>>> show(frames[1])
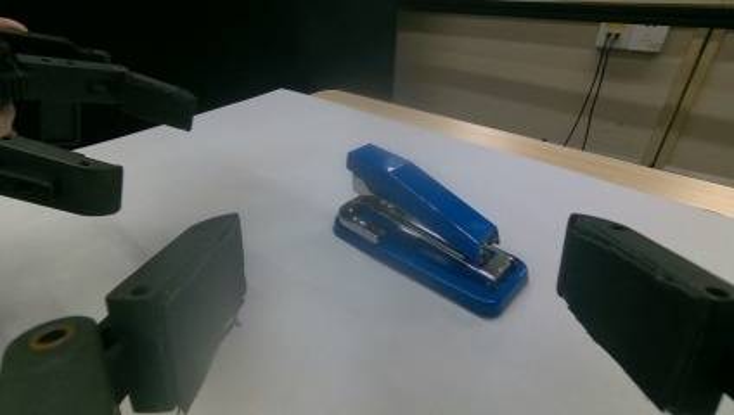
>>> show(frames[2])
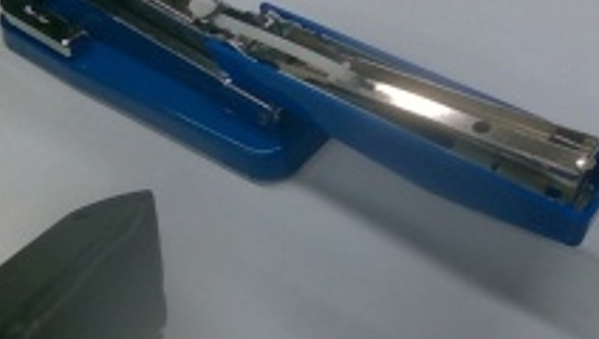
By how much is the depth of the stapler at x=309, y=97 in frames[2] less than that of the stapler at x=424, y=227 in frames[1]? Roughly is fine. 73 mm
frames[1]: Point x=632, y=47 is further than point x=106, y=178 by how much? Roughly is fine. 995 mm
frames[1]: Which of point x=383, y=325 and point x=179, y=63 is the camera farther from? point x=179, y=63
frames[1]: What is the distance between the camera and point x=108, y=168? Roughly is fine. 142 mm
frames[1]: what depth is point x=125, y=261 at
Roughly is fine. 261 mm
